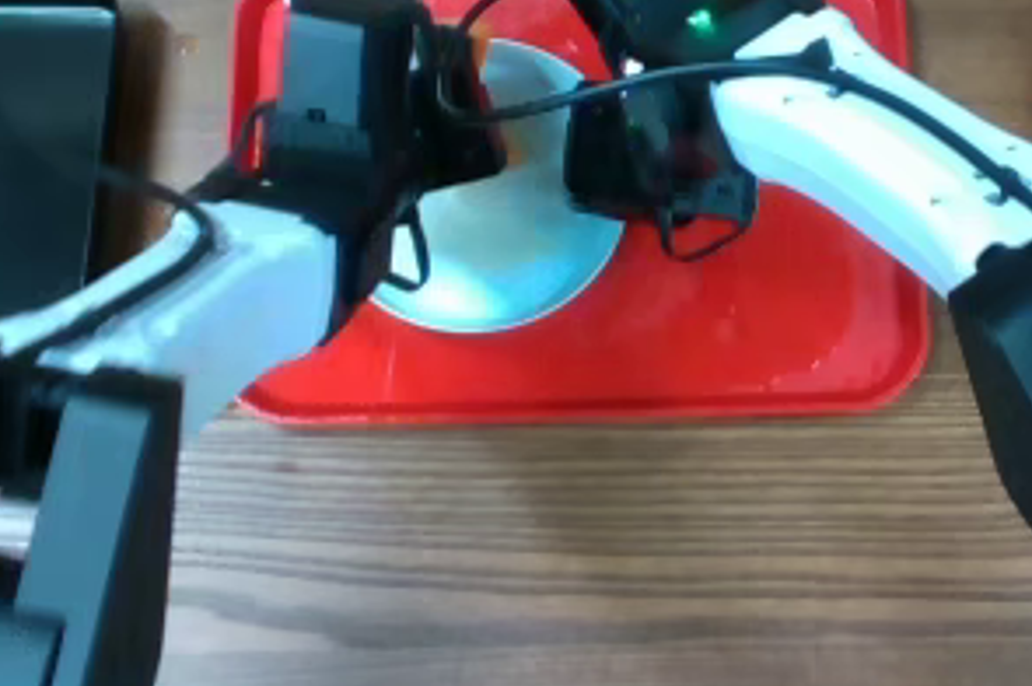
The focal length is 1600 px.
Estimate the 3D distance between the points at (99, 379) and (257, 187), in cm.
21.7
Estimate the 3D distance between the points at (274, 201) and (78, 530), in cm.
23.5
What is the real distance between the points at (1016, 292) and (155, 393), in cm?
26.5
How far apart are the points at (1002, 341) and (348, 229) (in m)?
0.296
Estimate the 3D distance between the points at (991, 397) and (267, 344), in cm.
27.5
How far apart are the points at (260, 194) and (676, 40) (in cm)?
18.7
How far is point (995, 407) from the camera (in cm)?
53.7
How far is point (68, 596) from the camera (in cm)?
45.4
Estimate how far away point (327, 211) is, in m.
0.666
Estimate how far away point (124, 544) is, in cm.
45.8
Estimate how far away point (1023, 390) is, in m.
0.504
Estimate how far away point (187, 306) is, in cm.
55.2
